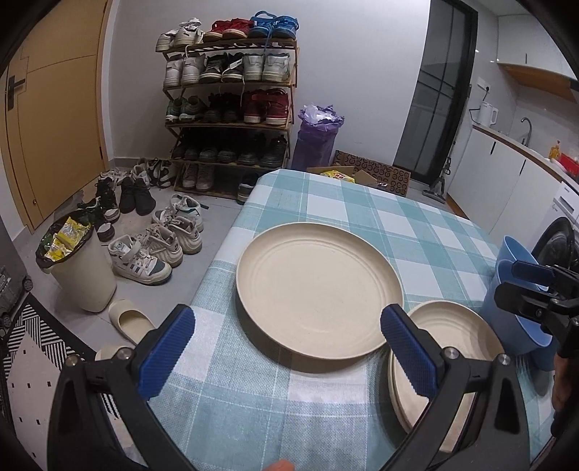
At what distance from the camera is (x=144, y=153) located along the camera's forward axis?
4.444ft

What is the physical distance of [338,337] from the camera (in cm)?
21.4

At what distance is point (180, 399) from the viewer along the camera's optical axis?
0.455ft

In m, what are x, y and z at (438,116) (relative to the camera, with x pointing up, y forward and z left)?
(1.118, 1.416, -1.346)

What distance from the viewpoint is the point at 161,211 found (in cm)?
96.9

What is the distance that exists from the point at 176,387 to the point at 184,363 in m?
0.025

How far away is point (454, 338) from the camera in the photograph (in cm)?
21.0

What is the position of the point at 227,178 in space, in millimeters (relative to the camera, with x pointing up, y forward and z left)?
(377, 1276, 367)

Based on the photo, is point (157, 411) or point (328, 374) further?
point (328, 374)

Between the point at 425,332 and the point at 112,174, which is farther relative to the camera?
the point at 112,174

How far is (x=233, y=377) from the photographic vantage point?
16.7 cm

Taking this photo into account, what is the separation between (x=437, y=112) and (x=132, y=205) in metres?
2.416

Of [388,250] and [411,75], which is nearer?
[388,250]

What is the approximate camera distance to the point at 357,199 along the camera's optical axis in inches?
18.32

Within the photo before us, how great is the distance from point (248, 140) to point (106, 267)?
3.059ft

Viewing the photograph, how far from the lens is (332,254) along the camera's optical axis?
12.23 inches

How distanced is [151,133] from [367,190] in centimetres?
154.1

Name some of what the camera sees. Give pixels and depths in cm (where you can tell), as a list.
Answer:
- purple bag [318,138]: 86.4 cm
- checked tablecloth [380,217]: 42.4 cm
- slipper [130,321]: 56.1 cm
- waste bin [76,261]
- shoe rack [232,101]: 92.4 cm
